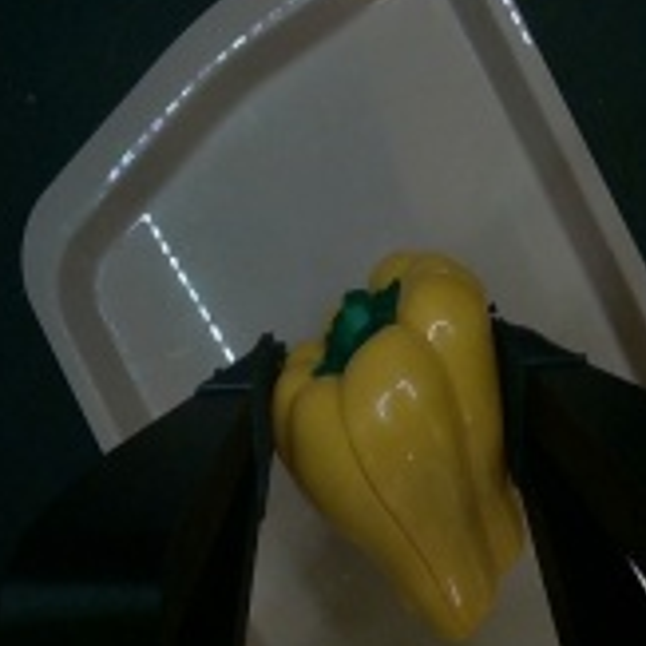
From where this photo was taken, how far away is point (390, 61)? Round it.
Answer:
18 cm.
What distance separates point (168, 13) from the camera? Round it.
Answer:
Maybe 18 cm.
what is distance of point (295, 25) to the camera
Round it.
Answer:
17 cm, roughly.
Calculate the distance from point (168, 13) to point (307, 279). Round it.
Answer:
I get 7 cm.
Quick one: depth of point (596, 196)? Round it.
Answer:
17 cm or so.
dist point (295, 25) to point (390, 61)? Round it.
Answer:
That's roughly 3 cm.
